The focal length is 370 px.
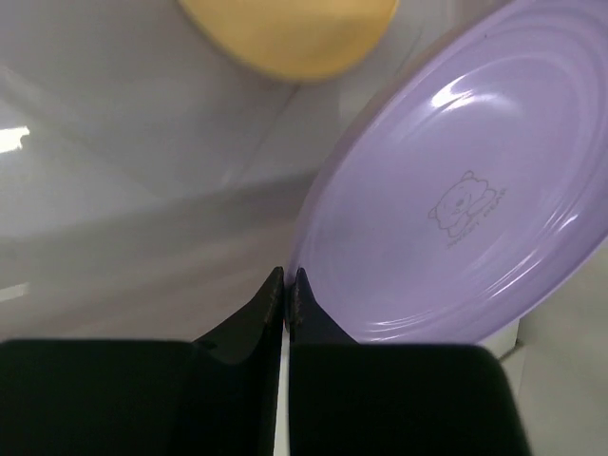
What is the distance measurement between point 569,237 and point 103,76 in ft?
0.93

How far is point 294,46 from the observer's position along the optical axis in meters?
0.27

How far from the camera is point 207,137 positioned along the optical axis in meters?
0.26

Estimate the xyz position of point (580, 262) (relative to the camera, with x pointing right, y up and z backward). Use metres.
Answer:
(0.158, -0.018, -0.210)

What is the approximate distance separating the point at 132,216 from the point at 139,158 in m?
0.04

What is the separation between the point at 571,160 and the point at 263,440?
194 mm

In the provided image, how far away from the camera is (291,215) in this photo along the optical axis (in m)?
0.32

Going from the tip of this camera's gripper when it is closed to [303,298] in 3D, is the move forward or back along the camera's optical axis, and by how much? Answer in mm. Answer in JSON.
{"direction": "back", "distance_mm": 42}

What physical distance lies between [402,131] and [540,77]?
61 millimetres

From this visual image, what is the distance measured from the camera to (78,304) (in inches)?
9.72

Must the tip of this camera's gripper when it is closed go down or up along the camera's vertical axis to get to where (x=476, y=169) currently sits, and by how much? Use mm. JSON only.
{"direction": "up", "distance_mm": 44}

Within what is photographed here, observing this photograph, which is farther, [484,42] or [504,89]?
[504,89]

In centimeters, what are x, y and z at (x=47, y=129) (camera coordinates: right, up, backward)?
(-14.6, 5.8, -21.0)

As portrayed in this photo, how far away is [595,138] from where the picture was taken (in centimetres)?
17.6

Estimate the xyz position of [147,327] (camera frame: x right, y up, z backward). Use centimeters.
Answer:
(-11.8, -7.2, -28.0)

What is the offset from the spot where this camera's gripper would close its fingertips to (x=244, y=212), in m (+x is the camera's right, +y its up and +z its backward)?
(-0.041, 0.032, -0.145)

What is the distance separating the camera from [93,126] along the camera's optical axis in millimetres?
222

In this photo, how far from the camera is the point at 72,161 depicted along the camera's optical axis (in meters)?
0.22

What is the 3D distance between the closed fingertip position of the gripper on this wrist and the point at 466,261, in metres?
0.11

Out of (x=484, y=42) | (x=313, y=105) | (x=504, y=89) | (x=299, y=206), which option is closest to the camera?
(x=484, y=42)

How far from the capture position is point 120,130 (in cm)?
23.0

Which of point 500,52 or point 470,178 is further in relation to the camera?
point 470,178

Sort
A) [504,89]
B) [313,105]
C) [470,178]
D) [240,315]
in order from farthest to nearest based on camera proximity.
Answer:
1. [313,105]
2. [470,178]
3. [504,89]
4. [240,315]

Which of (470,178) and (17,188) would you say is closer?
(470,178)

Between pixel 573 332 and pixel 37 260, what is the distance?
747 mm

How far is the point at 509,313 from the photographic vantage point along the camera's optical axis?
222 mm

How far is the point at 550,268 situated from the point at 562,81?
0.11 meters
